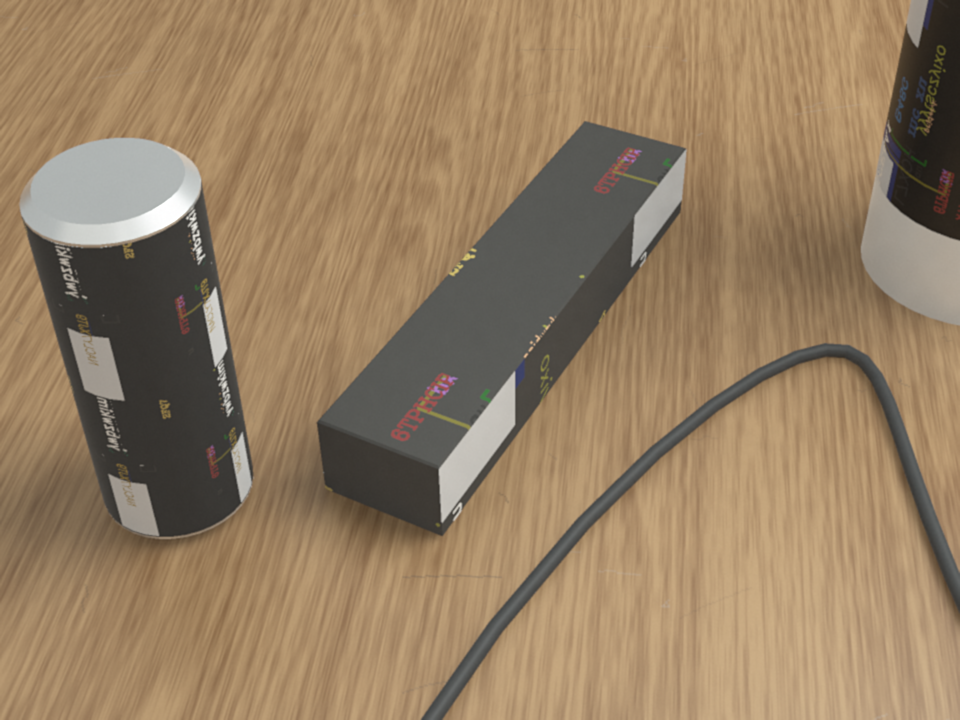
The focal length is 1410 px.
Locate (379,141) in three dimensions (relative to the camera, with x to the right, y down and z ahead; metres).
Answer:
(-0.048, -0.104, 0.672)

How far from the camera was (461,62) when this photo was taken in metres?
0.726

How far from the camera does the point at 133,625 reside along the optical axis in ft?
1.508

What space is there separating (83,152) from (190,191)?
3.9cm

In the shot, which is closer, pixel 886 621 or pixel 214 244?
pixel 886 621

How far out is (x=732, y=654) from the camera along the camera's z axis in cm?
44.7

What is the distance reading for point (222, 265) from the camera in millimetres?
602

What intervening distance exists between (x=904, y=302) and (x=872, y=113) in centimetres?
14.7

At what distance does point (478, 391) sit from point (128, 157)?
143 millimetres

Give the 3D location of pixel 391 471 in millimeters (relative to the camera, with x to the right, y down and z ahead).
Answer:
(-30, 38, 476)

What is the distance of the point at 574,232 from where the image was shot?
1.827ft

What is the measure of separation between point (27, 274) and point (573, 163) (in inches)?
9.33

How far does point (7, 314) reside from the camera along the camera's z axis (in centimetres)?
58.0

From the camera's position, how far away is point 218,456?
1.540 feet

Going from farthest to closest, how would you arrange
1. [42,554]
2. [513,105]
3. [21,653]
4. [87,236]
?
1. [513,105]
2. [42,554]
3. [21,653]
4. [87,236]

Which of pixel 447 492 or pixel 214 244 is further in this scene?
pixel 214 244

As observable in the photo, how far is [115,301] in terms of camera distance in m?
0.412
